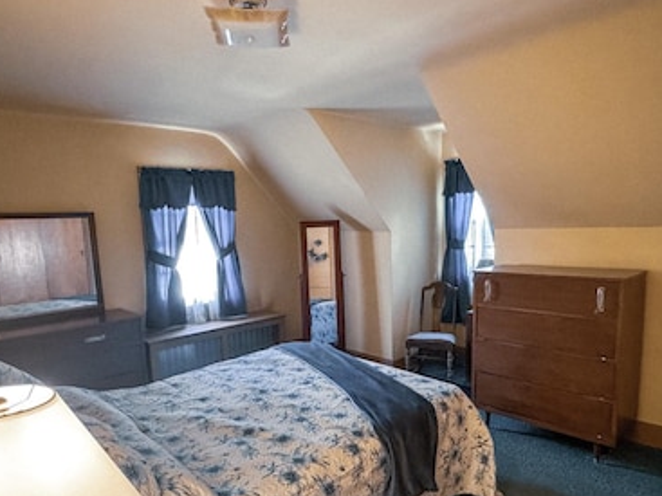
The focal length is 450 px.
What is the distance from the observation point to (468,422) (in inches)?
91.2

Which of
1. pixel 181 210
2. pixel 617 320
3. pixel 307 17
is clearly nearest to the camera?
pixel 307 17

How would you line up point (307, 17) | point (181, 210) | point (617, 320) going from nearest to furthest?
point (307, 17) < point (617, 320) < point (181, 210)

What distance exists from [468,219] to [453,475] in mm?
2805

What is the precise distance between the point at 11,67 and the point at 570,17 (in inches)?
110

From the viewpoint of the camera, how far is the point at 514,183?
3125 millimetres

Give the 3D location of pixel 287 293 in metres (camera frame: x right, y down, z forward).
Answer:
(-0.50, 0.54, 5.03)

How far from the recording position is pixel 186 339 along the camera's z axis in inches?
151

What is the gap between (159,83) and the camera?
113 inches

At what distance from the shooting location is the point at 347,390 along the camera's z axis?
2282 mm

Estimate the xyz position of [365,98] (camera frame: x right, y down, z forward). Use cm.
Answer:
(23, -103, 328)

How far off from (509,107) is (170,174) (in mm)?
2832

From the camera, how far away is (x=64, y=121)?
11.7ft

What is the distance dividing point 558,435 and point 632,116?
2.08 m

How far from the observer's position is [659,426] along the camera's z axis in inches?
114

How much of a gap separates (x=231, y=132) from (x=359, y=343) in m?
2.52

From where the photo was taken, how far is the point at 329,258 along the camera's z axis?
4763 mm

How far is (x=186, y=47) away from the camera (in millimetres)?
2315

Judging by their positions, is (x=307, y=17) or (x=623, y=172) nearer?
(x=307, y=17)

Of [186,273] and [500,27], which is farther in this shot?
[186,273]

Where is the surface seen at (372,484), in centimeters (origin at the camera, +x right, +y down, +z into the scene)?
(18, 103, 185)

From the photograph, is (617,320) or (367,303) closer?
(617,320)

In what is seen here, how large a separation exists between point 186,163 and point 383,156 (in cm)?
183
